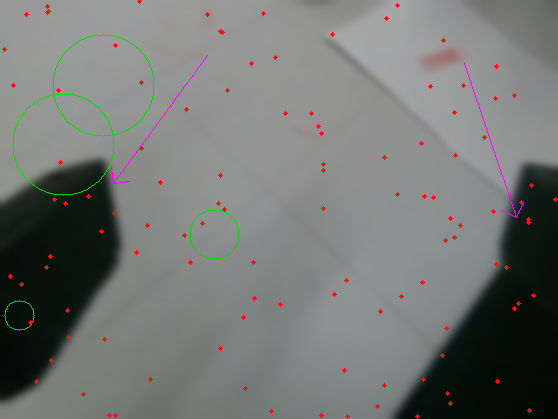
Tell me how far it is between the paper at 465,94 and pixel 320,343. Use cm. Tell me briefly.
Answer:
It's about 17.7 cm.
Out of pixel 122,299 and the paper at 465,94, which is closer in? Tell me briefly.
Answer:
I'd say pixel 122,299.
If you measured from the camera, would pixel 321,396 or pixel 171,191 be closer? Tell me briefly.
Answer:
Going with pixel 321,396.
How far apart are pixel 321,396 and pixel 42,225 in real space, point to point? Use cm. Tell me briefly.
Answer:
approx 12.9 cm
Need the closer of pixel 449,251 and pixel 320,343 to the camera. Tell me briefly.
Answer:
I'd say pixel 320,343.
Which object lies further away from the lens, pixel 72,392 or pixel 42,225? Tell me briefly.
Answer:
I think pixel 72,392.
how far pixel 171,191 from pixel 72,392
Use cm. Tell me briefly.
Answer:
It's about 9.2 cm.
